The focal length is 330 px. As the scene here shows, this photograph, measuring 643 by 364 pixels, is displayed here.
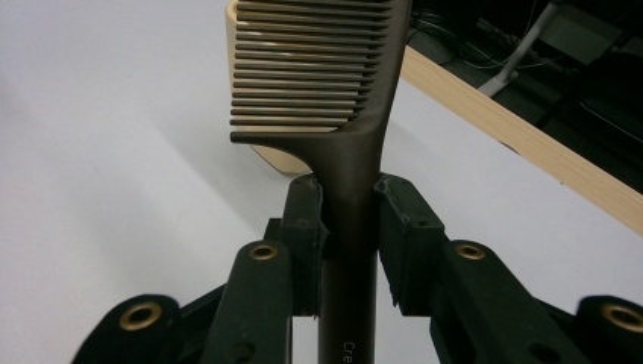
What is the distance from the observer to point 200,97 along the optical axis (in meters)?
0.305

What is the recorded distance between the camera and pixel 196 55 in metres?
0.340

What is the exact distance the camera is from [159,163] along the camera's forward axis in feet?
0.844

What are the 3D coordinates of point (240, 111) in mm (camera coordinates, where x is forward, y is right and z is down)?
(97, -24, -21)

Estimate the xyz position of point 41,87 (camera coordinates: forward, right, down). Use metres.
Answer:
(0.285, -0.243, -0.082)

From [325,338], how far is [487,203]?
0.757 ft

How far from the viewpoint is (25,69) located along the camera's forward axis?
0.294m

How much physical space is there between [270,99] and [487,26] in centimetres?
203.4

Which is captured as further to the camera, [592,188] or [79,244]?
[592,188]

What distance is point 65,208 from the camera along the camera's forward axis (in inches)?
8.86

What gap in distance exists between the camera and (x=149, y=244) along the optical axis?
8.62 inches

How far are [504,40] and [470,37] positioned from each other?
0.162 meters

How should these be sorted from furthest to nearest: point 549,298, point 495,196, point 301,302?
point 495,196 > point 549,298 > point 301,302

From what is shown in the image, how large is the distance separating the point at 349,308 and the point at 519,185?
0.874 feet

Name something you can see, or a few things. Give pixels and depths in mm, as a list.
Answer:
- comb (334, 97): 98 mm

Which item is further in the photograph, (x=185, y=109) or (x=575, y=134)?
(x=575, y=134)

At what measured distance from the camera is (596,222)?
0.286m

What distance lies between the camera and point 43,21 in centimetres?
33.4
